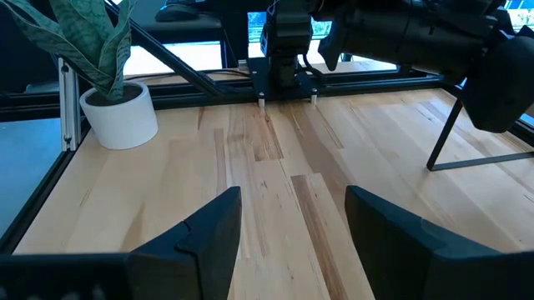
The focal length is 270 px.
Question: Guess how far the white pot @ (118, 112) is from the lens.
A. 39 cm B. 128 cm C. 58 cm D. 86 cm
Answer: A.

Question: Exercise: find the lateral displacement from the fingertips to the white pot.
A. left: 24 cm B. right: 24 cm
Answer: A.

